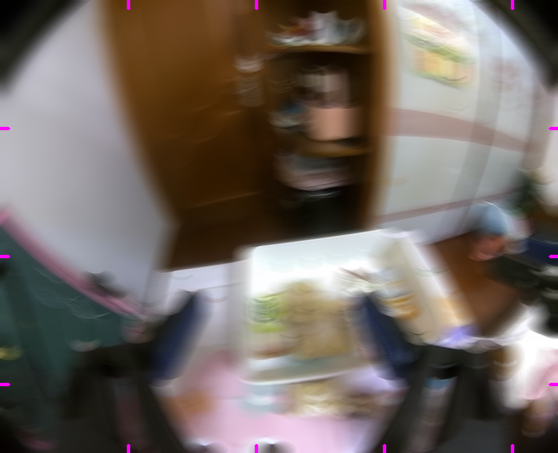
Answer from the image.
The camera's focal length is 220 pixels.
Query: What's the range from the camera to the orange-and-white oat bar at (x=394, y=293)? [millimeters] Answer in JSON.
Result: {"result_mm": 356}
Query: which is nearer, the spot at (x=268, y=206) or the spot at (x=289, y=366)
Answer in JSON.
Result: {"result": "spot at (x=289, y=366)"}
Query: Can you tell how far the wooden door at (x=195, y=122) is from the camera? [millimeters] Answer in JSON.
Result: {"result_mm": 1096}
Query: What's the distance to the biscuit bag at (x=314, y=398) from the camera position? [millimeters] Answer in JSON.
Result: {"result_mm": 245}
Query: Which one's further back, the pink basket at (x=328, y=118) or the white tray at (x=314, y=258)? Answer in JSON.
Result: {"result": "pink basket"}
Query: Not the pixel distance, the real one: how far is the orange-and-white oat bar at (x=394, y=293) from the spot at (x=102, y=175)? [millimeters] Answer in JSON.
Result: {"result_mm": 1254}
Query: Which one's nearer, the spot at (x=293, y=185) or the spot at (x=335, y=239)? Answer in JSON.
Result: {"result": "spot at (x=335, y=239)"}
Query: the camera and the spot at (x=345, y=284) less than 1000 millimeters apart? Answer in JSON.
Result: {"result": true}
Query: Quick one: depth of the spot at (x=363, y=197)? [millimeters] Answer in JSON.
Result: {"result_mm": 911}
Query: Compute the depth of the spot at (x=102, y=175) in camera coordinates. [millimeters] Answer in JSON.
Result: {"result_mm": 782}
